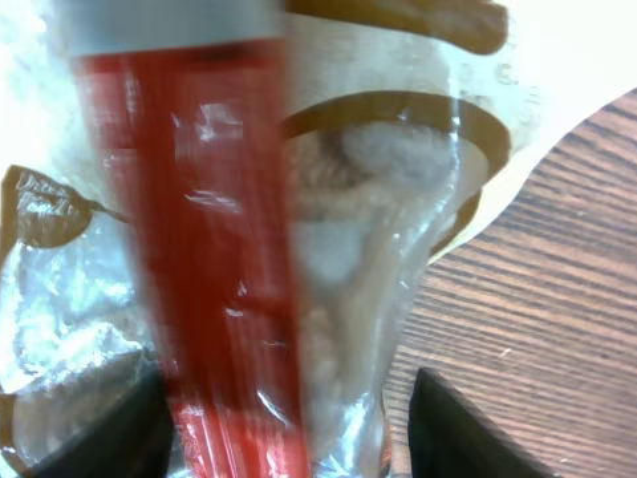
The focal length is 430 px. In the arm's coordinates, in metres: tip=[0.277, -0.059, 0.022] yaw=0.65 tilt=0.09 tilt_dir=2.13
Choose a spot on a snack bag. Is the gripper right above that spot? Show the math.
Snack bag: at (442, 86)
Spot straight below the gripper: (282, 393)
Offset right in the picture ≈ 0.036 m
Offset up in the picture ≈ 0.063 m
Picture right, in the arm's axes = (cos(yaw), sin(yaw)) = (cos(0.65), sin(0.65)) = (0.796, 0.605)
Picture up, in the arm's axes = (-sin(yaw), cos(yaw)) = (-0.605, 0.796)
Move = offset right · picture right + offset up · picture up = 0.036 · (0.796, 0.605) + 0.063 · (-0.605, 0.796) = (-0.009, 0.072) m
New position = tip + move = (0.277, -0.059) + (-0.009, 0.072) = (0.268, 0.013) m
Distance to move = √((-0.009)² + 0.072²) = 0.073 m
Lined up (within 0.02 m)? 0.073 ≥ 0.02, so no
